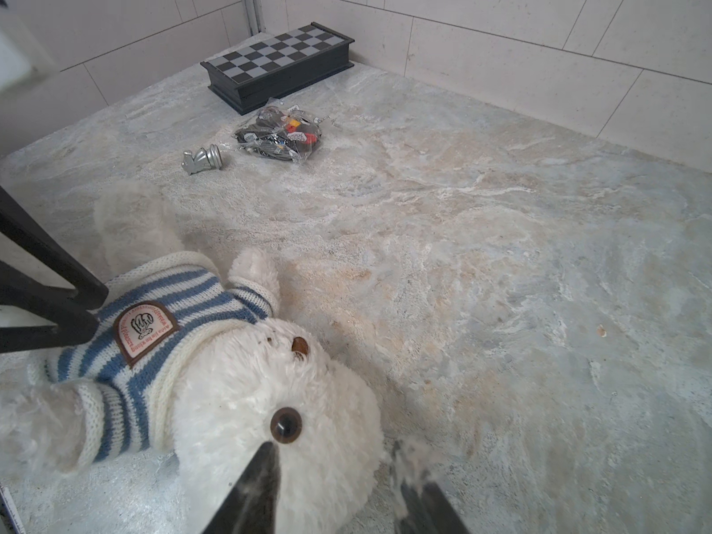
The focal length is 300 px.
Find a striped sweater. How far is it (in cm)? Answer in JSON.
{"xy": [167, 308], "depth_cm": 19.5}
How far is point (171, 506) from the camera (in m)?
0.216
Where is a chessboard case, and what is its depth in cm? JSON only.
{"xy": [248, 82], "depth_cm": 47.5}
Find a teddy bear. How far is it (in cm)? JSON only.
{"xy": [197, 377], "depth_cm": 16.5}
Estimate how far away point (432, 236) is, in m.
0.340
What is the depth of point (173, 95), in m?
0.542
